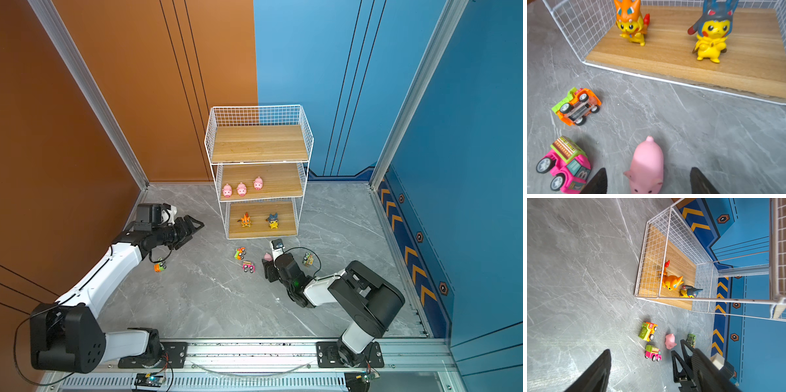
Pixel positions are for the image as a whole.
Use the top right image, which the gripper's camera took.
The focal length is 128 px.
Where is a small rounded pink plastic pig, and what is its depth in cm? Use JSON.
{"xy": [646, 161], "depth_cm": 10.8}
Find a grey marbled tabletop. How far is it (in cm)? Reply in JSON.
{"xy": [726, 148], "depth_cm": 13.1}
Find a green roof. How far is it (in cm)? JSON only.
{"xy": [567, 148], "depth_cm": 12.8}
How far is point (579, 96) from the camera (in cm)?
16.1
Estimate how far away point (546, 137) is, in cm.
16.6
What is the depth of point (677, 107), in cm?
16.3
